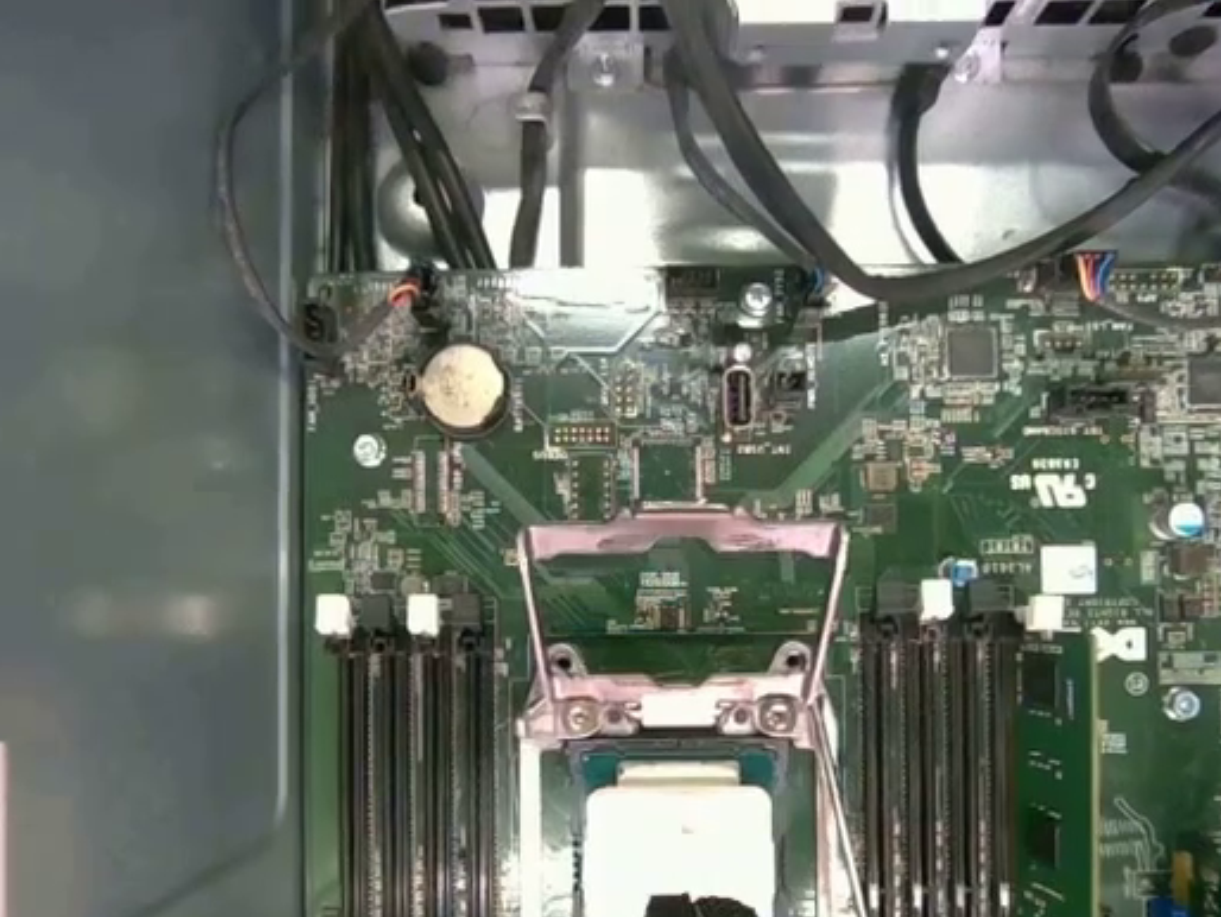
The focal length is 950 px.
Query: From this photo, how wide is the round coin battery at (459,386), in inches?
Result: Around 0.9 inches, I'd say.
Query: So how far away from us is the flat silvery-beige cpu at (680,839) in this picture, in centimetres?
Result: I'd say 21.8 centimetres.
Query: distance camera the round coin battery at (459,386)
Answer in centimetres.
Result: Approximately 22.4 centimetres.
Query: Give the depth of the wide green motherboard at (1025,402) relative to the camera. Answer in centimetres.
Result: Looks like 22.8 centimetres.
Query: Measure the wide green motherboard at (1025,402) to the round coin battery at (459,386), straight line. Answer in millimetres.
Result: Close to 136 millimetres.
